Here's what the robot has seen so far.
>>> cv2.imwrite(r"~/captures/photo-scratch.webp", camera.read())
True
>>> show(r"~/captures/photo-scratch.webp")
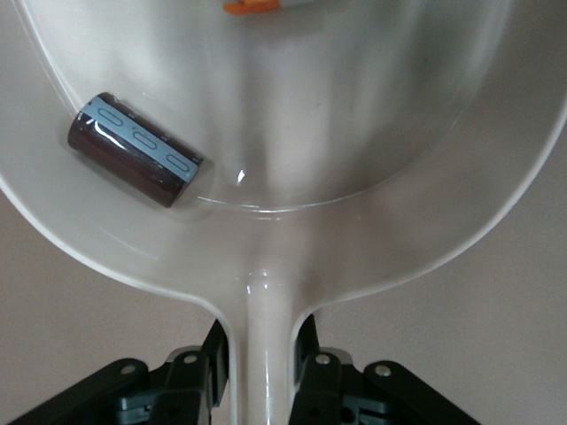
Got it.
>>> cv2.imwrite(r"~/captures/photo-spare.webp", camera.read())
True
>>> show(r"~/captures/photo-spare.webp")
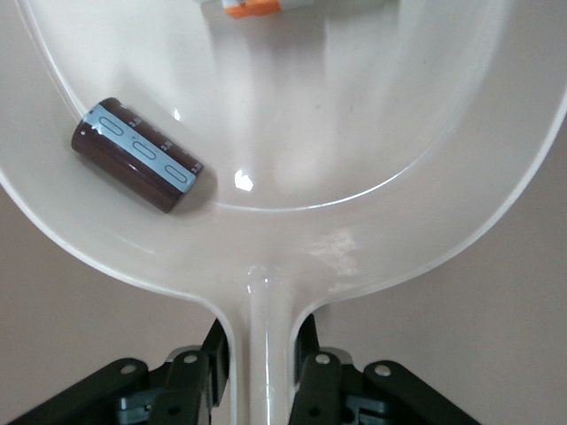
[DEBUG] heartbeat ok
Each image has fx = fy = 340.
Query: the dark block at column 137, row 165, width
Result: 3.1 cm
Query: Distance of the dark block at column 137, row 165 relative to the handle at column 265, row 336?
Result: 9.9 cm
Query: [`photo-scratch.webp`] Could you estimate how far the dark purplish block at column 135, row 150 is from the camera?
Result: 15.7 cm
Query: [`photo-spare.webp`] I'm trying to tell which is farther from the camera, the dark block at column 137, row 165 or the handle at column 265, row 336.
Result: the dark block
